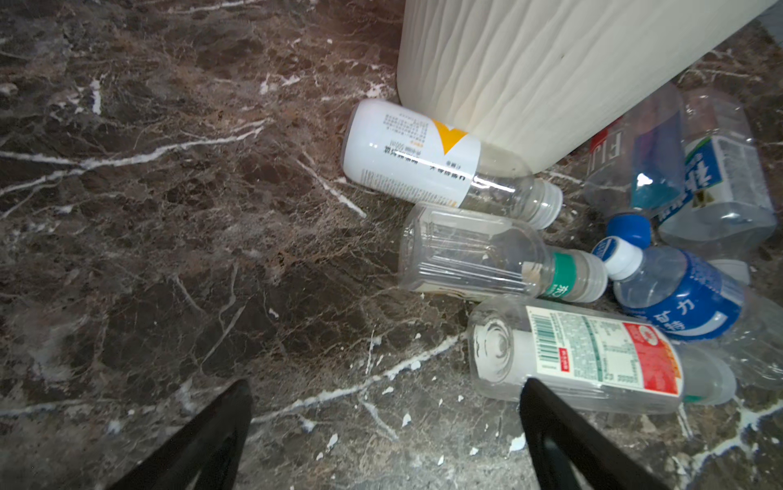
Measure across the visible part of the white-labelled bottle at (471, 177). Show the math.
Actual size: about 18.7 cm
Opposite edges: (346, 132), (559, 210)
Apparent size = sqrt((559 - 346)^2 + (210 - 132)^2) = 227 px
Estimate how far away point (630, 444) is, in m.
0.223
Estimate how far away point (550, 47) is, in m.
0.164
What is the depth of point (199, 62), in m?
0.287
